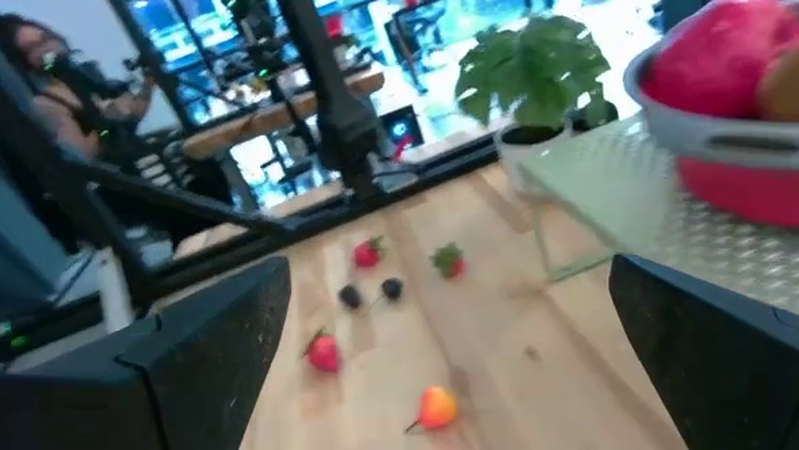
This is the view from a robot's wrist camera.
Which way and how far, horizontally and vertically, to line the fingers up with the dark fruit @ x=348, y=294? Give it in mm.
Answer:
94 mm left and 224 mm down, roughly.
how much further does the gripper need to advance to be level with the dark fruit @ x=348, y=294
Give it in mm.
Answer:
Approximately 345 mm.
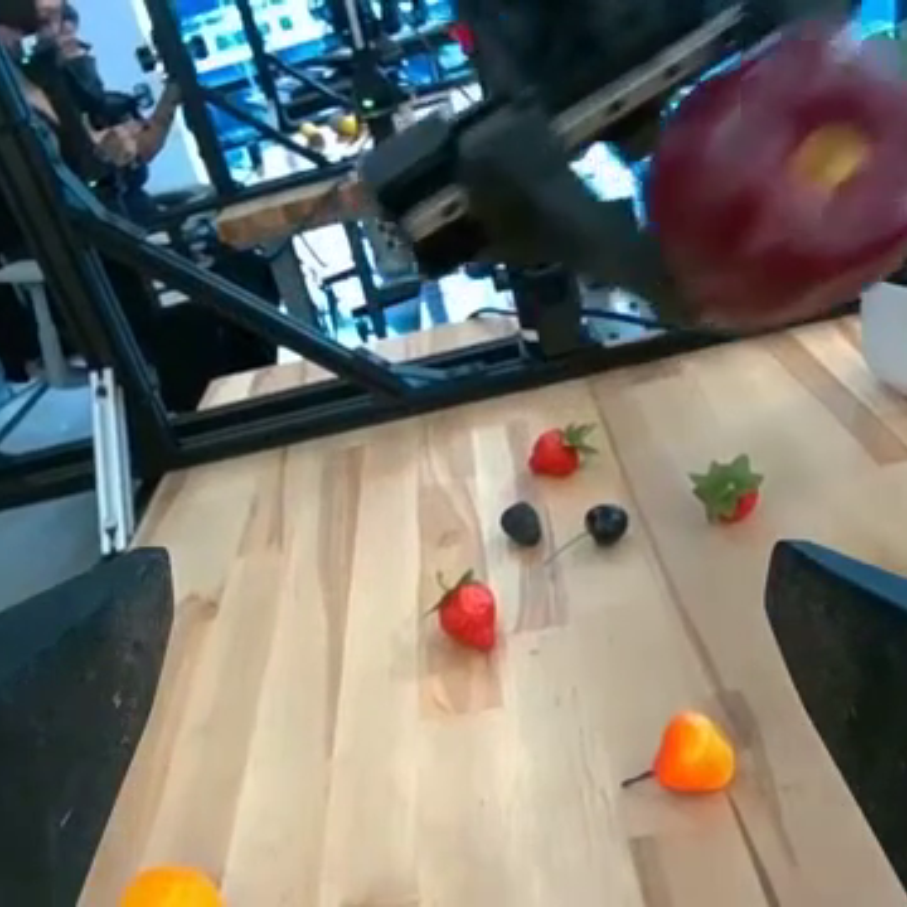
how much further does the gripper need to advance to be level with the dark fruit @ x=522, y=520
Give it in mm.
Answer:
Approximately 362 mm.
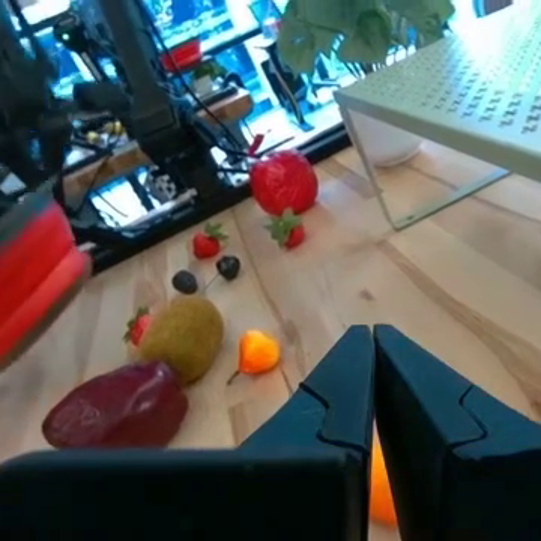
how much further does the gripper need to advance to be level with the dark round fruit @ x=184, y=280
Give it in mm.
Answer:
Approximately 381 mm.
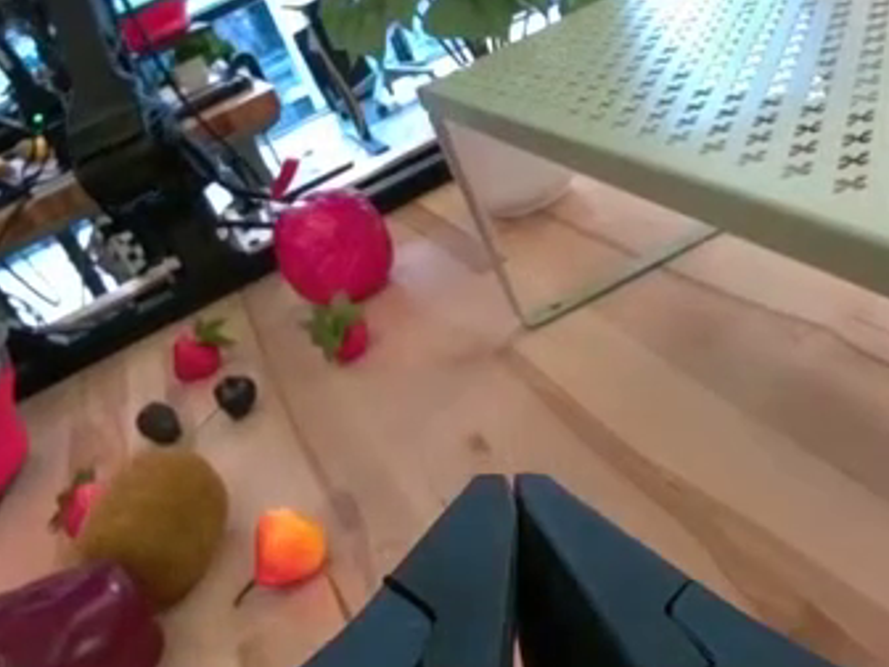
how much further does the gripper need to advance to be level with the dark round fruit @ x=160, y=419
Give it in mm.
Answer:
Approximately 373 mm.
